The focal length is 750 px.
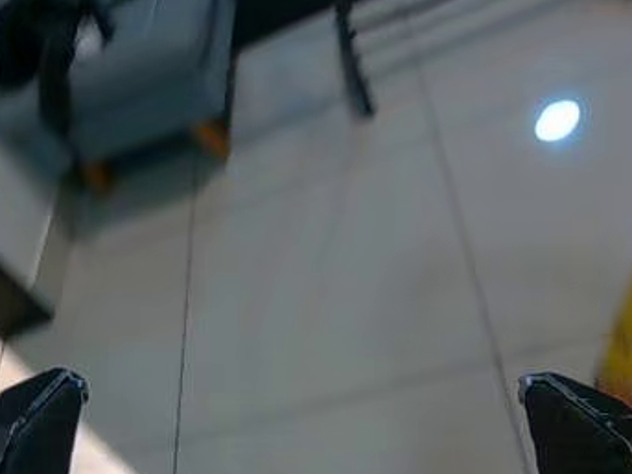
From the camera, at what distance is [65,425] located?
0.104 meters

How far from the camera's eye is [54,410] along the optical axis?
103 mm

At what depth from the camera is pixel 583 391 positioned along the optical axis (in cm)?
11.2

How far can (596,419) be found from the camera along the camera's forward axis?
98 millimetres
